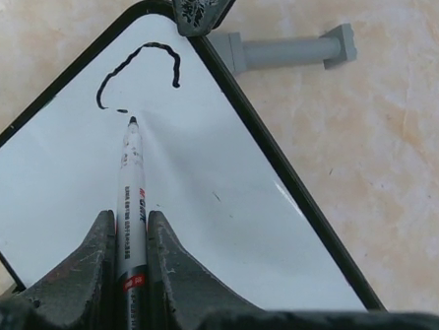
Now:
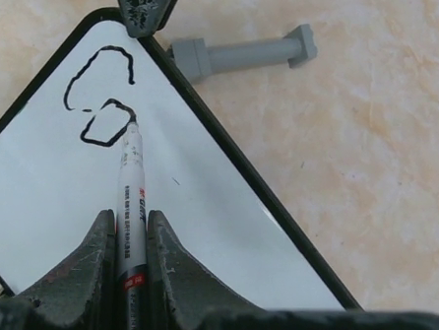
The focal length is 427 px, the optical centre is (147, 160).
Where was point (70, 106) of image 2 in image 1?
[103, 105]
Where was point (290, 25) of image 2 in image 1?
[329, 23]
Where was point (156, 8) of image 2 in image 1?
[215, 4]
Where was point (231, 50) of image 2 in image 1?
[267, 47]
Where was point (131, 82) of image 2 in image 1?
[175, 85]
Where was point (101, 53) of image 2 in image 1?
[144, 50]
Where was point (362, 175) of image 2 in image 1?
[391, 186]
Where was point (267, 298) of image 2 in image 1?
hidden
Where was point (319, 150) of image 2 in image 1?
[348, 157]
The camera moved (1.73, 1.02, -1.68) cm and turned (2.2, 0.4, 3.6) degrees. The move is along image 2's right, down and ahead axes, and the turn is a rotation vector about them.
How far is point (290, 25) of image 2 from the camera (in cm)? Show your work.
In image 1: (329, 23)
Lens distortion: small
With the camera's turn undone = (329, 23) rotated by (-2.2, -0.4, -3.6) degrees = (315, 30)
Disparity in x = 315 − 290 = 25 px
Pixels from centre = 315 − 147 = 168 px
Depth = (focal length × move right − pixels from centre × move ahead) ÷ disparity = (427 × 1.73 − 168 × (-1.68)) ÷ 25 = (738.71 − (-282.24)) ÷ 25 = 1020.95 ÷ 25 = 40.8 cm
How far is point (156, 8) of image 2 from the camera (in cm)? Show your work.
In image 1: (215, 4)
Lens distortion: small
With the camera's turn undone = (215, 4) rotated by (-2.2, -0.4, -3.6) degrees = (202, 19)
Disparity in x = 202 − 156 = 46 px
Pixels from centre = 202 − 147 = 55 px
Depth = (focal length × move right − pixels from centre × move ahead) ÷ disparity = (427 × 1.73 − 55 × (-1.68)) ÷ 46 = (738.71 − (-92.4)) ÷ 46 = 831.11 ÷ 46 = 18.1 cm
